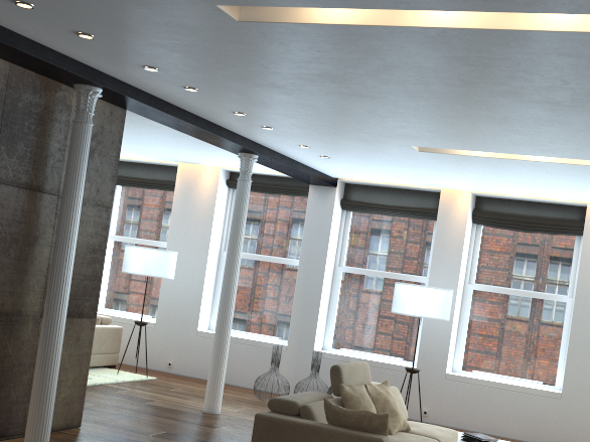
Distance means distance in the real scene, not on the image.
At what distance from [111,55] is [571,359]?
6.84m

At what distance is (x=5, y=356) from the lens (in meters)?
7.07

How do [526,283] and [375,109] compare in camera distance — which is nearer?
[375,109]

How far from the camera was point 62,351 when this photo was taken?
771 cm

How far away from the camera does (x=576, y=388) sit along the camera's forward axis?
10565 millimetres

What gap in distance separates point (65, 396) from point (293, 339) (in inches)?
185

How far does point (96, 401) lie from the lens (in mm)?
9577

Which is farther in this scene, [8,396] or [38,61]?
[8,396]

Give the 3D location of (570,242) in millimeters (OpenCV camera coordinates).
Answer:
(3481, 266, 11154)

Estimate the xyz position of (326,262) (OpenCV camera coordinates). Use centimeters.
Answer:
(43, 56, 1202)

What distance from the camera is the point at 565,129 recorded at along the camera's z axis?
666cm

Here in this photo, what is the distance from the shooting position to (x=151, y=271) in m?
11.7

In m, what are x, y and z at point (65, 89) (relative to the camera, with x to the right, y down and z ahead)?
(-1.86, -1.07, 7.44)

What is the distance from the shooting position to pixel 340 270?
40.2 ft

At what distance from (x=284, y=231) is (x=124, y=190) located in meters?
2.77

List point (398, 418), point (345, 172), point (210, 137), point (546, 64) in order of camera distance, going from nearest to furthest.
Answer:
point (546, 64), point (398, 418), point (210, 137), point (345, 172)

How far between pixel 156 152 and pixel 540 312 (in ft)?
17.8

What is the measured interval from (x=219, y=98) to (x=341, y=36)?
2.55m

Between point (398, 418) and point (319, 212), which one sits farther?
point (319, 212)

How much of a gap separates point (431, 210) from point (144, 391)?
4.34m

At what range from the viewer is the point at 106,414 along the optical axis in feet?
29.1

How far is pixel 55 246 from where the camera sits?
720cm

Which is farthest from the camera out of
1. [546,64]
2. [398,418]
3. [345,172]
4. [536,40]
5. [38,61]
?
[345,172]
